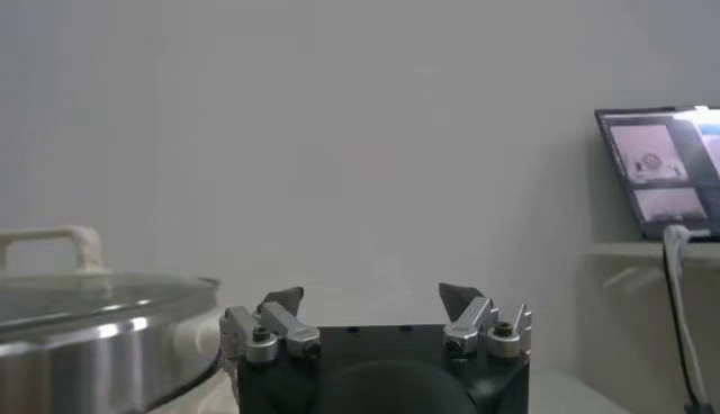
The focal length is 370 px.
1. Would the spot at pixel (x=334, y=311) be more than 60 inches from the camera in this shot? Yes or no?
no
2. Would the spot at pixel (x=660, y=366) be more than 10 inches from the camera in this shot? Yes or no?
yes
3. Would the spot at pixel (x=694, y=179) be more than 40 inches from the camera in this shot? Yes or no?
no
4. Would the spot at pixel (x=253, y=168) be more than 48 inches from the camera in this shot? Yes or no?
no
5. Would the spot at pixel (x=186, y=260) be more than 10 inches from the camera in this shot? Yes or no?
yes
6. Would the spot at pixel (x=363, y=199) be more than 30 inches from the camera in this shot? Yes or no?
no
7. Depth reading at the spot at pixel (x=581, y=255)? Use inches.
~25.9 inches
